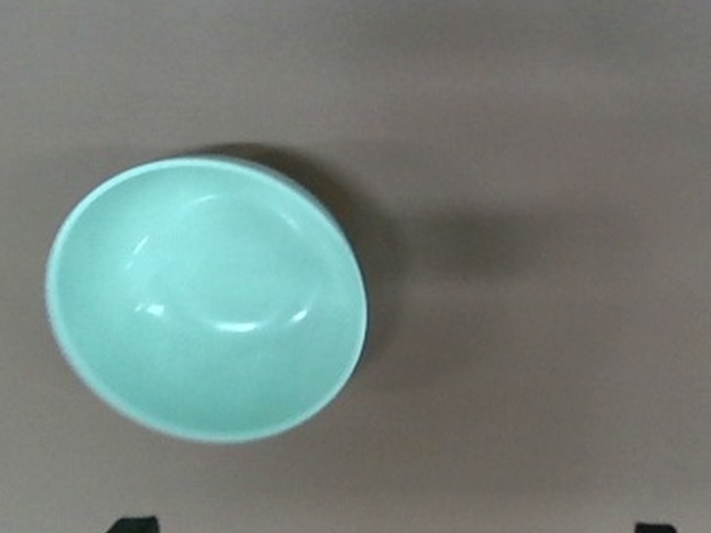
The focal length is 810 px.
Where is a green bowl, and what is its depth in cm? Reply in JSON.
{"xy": [206, 287], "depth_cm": 38.8}
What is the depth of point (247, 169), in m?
0.32
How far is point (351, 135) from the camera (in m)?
0.37
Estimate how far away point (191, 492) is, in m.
0.45
